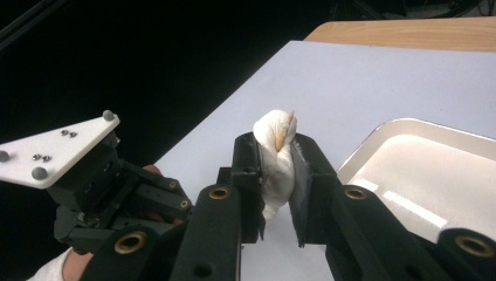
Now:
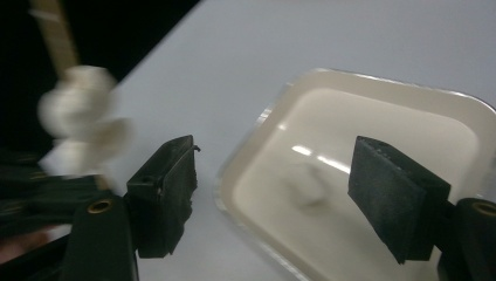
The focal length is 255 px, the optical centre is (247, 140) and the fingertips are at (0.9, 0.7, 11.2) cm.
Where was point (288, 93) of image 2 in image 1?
[375, 137]
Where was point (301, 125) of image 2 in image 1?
[385, 166]
